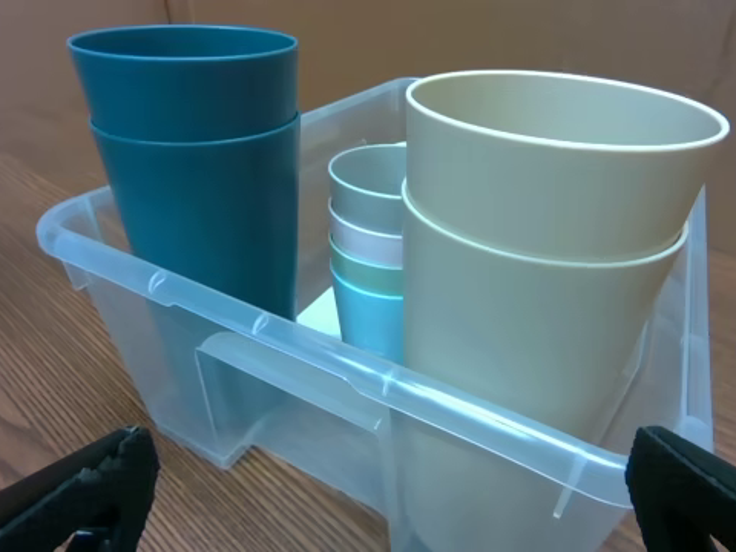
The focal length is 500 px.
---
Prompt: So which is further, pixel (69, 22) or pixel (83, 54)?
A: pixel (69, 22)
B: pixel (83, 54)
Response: A

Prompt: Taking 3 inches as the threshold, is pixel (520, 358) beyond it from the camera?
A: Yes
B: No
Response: A

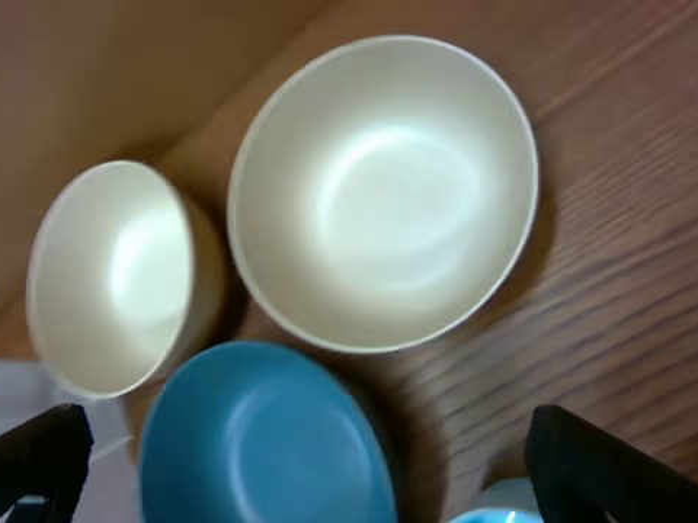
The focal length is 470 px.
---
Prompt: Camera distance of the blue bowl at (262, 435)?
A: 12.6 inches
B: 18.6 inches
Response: A

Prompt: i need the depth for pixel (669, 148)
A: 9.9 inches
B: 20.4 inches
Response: A

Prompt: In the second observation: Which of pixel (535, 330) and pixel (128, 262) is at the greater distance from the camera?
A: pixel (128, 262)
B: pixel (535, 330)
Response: A

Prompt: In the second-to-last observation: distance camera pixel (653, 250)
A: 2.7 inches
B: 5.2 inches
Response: B

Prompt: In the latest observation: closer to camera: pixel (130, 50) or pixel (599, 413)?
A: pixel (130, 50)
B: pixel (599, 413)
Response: B

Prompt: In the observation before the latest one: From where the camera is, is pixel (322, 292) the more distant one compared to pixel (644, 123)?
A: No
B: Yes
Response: B

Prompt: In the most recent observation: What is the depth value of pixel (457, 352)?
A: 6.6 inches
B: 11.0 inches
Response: B

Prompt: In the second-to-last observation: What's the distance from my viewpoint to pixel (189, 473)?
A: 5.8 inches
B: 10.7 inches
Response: B

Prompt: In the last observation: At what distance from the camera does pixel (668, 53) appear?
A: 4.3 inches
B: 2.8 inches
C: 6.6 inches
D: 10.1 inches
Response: D

